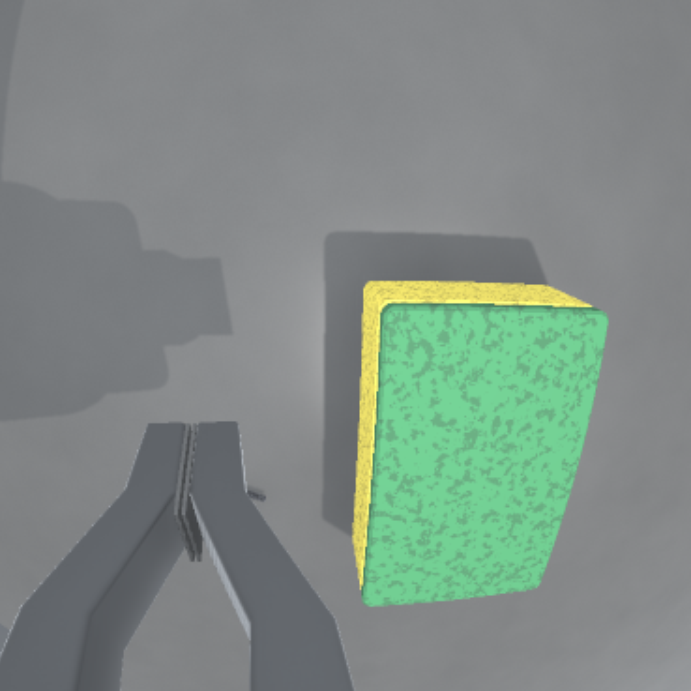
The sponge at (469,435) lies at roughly fourteen centimetres from the camera.
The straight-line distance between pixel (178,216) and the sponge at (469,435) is eleven centimetres.
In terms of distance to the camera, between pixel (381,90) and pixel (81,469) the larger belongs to pixel (81,469).
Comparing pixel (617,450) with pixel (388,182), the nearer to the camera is pixel (388,182).
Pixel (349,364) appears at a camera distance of seventeen centimetres.
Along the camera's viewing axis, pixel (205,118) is fourteen centimetres out.
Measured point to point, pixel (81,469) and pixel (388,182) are sixteen centimetres apart.
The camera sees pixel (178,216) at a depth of fifteen centimetres.
